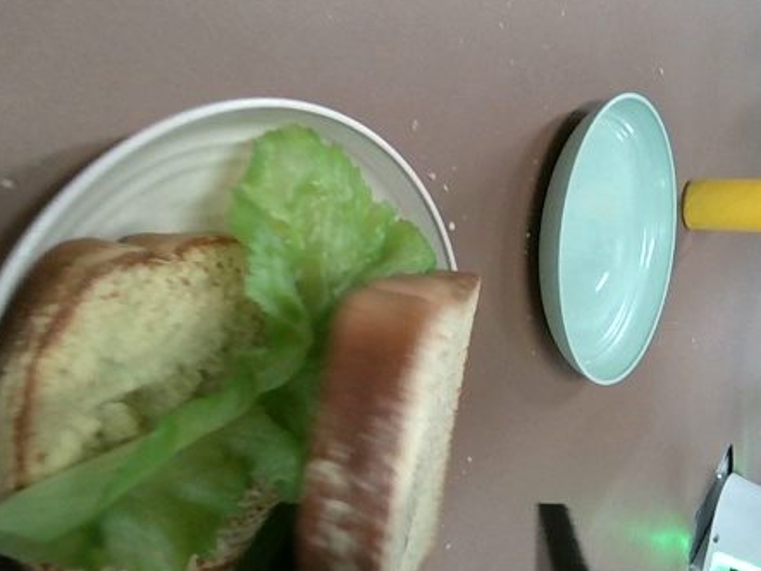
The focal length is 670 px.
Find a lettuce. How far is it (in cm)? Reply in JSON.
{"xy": [142, 508], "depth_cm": 18.1}
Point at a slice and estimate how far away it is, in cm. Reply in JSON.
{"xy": [398, 341], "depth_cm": 14.0}
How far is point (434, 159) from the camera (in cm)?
32.3
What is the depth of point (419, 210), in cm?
28.1
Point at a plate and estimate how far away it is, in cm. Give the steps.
Location: (608, 215)
Edges: (590, 379), (625, 94)
Size in pixels = sqrt((625 - 590)^2 + (379 - 94)^2) = 287 px
Real size ≈ 19.2 cm
Distance = focal length * real size / size in pixels = 670 * 19.2 / 287 = 44.8 cm
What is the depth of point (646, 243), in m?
0.532
